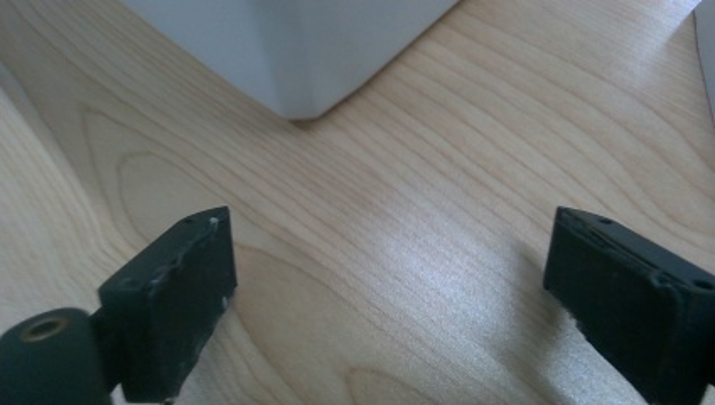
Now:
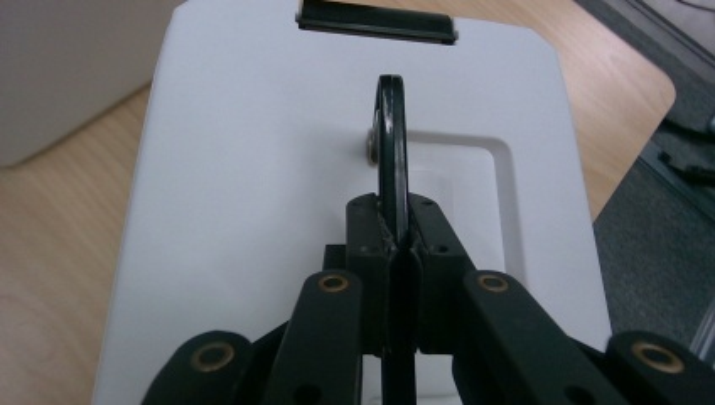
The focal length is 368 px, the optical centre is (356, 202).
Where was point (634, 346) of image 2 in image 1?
on the gripper
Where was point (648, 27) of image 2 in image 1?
out of view
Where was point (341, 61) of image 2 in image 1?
out of view
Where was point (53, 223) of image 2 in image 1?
[400, 215]
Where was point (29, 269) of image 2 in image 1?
[388, 307]
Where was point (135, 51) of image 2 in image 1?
out of view
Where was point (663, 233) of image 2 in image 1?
out of view
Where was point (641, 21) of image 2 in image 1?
out of view
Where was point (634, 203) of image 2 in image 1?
out of view
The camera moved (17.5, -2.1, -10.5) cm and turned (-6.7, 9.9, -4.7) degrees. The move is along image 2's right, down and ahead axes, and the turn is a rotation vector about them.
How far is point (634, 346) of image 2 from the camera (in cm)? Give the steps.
Same point in image 1: it moves with the camera, so can't triangulate
Estimated depth ≈ 5.8 cm
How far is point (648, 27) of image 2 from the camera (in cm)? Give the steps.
Same point in image 1: out of view, so can't triangulate
Estimated depth ≈ 135.1 cm
